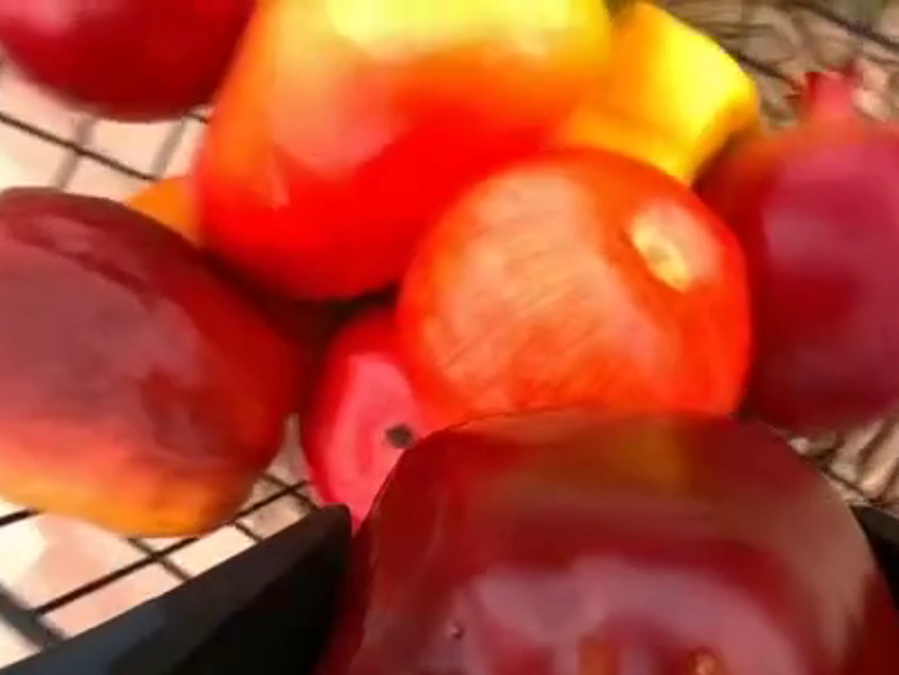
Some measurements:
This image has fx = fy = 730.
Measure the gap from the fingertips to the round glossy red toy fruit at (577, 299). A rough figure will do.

around 4 cm

